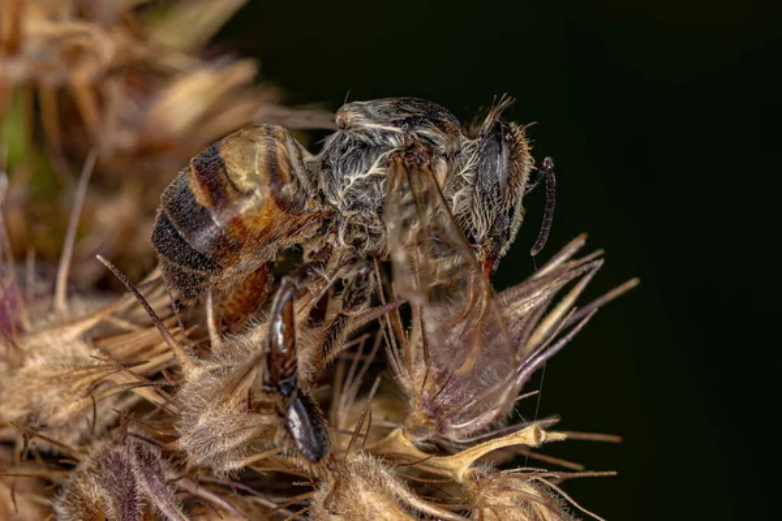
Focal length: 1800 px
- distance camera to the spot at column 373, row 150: 2 inches
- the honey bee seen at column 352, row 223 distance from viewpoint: 2 inches
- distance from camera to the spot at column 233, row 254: 2 inches
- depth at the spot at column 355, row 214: 2 inches
